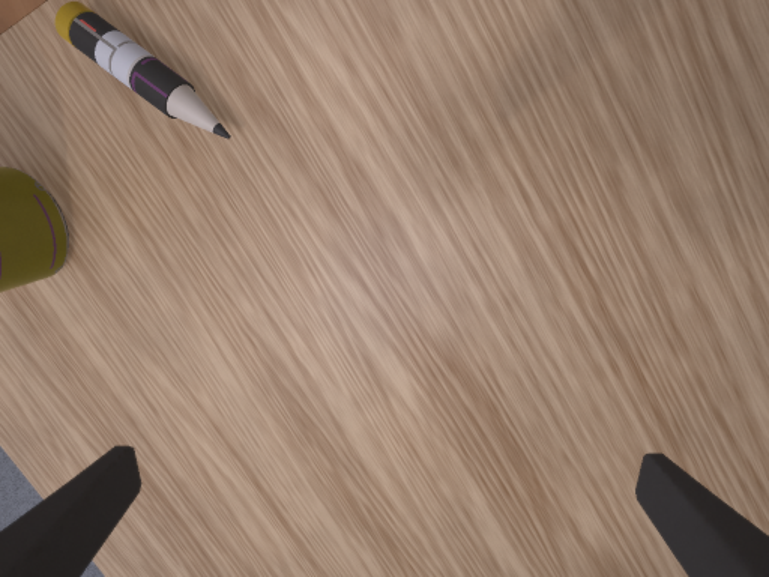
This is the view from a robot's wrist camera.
- lateral correction for point (14, 238): left
- lateral correction for the marker: left
- lateral correction for point (708, 33): right
- the marker height off gripper centerline, wrist view: up 10 cm
